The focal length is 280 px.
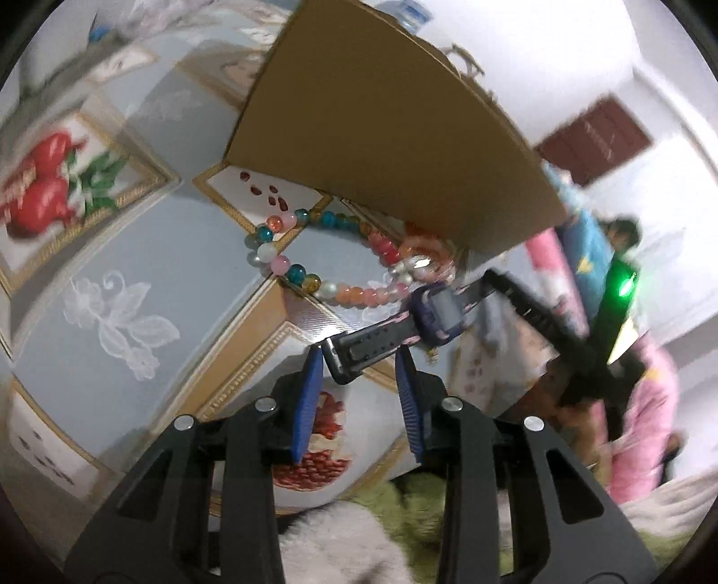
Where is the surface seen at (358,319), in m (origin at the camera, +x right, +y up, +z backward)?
(-0.002, -0.018, -0.148)

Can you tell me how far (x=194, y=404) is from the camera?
85mm

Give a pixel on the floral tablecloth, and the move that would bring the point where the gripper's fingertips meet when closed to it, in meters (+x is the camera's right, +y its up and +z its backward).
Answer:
[135, 270], offset (-0.093, 0.042, 0.045)

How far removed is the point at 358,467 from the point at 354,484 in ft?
0.04

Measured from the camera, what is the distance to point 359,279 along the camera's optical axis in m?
0.16

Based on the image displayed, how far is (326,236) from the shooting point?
0.508 ft

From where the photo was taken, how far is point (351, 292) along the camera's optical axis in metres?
0.15

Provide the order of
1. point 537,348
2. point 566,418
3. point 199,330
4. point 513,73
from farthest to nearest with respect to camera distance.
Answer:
point 513,73, point 537,348, point 566,418, point 199,330

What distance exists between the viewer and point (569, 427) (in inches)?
7.49

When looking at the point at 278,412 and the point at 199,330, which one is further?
the point at 199,330

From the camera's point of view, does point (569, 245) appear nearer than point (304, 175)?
No

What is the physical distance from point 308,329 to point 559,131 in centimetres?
351.0

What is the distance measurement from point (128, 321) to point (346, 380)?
0.331 ft

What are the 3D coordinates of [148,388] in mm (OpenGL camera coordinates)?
(-80, -38, -75)

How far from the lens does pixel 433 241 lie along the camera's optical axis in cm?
22.4

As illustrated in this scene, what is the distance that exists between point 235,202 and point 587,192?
3.12 m

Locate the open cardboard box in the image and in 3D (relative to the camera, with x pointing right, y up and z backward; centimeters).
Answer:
[382,126], at (1.1, 8.6, -13.1)

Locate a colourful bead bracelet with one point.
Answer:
[287,265]

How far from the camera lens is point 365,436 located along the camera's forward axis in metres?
0.13

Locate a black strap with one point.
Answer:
(435, 315)

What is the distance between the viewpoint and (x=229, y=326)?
0.345 ft
